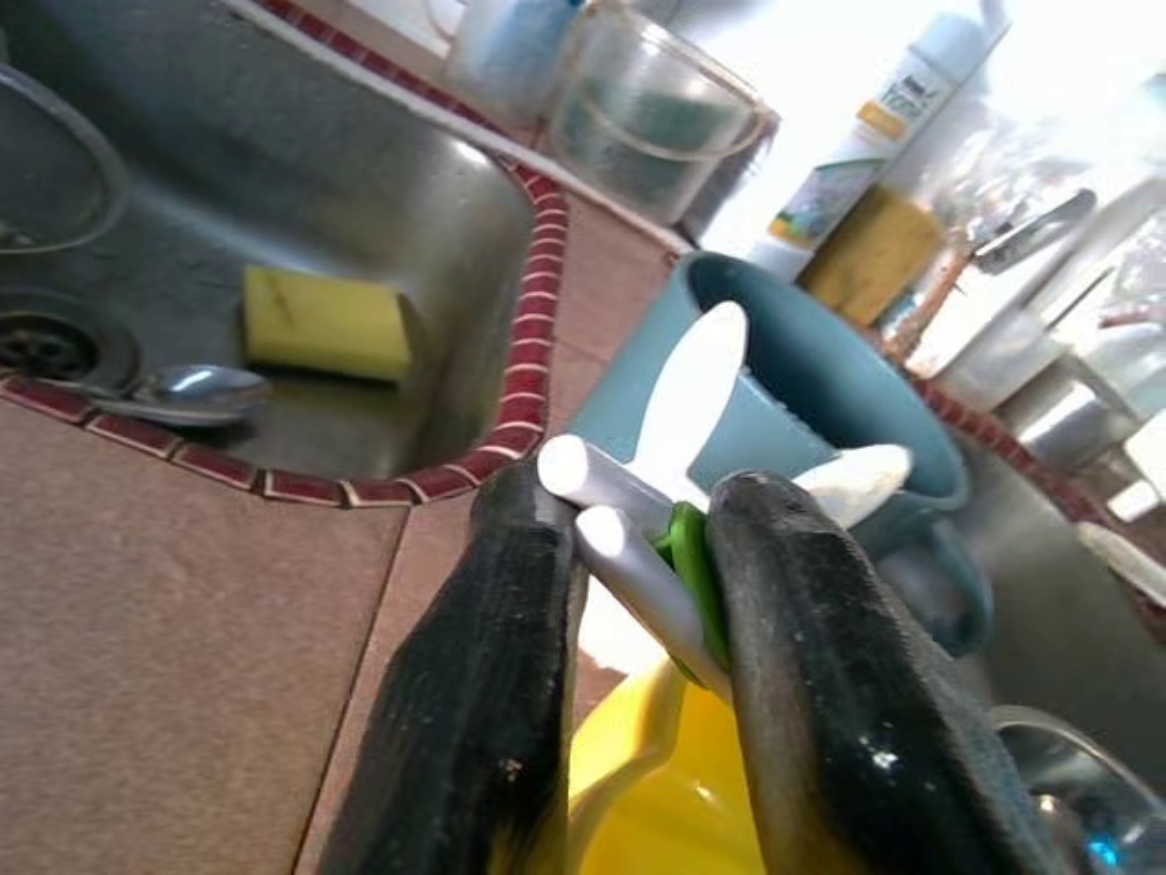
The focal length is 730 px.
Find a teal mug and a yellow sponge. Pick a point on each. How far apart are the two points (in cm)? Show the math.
Teal mug: pixel (815, 392), depth ≈ 21.8 cm
Yellow sponge: pixel (321, 323), depth ≈ 44.8 cm
Gap in the image plane ≈ 23.9 cm
Depth gap = 44.8 - 21.8 = 23.0 cm
Total distance = √(gap in the image plane² + depth gap²) = √(23.9² + 23.0²) = 33.2 cm
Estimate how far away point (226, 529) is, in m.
0.175
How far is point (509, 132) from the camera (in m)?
0.454
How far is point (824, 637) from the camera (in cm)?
6.4
